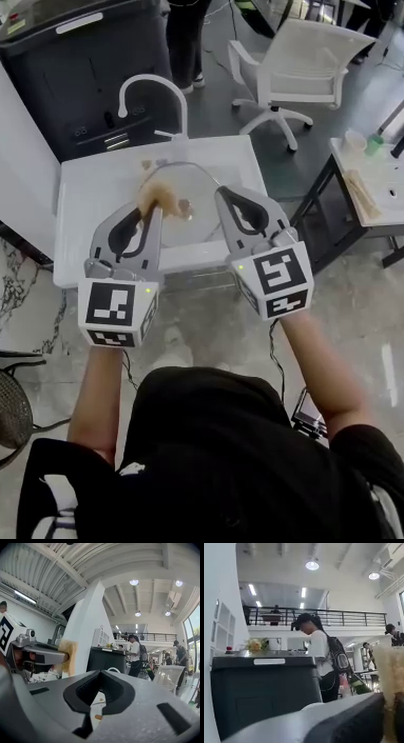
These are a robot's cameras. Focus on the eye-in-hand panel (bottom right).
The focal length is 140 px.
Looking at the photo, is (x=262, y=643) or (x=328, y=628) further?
(x=328, y=628)

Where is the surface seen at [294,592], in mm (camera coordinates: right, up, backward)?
(-542, 2276, -6858)

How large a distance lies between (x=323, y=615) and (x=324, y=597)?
35.65 inches

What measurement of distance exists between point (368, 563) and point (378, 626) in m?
3.37

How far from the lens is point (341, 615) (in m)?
6.97

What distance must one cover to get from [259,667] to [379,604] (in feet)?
25.85

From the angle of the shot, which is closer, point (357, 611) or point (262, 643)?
point (262, 643)

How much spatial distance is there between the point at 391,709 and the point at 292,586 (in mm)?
7116

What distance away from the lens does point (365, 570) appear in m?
6.13

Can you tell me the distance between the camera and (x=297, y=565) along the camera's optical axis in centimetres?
642.4

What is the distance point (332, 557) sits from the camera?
6043mm

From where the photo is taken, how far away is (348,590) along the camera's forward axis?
22.262 ft

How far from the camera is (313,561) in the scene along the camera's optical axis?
5.52 m

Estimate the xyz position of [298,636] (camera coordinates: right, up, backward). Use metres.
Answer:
(-0.241, 0.279, -6.567)

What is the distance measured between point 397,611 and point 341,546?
4147mm

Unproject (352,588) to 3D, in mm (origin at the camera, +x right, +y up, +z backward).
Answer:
(2282, 2787, -6792)

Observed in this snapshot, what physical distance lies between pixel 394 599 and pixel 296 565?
5155 millimetres

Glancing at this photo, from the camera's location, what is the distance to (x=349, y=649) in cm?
680.0

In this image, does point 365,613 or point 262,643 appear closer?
point 262,643

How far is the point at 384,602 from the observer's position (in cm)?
676.9

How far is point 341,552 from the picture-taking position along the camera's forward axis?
5.57m
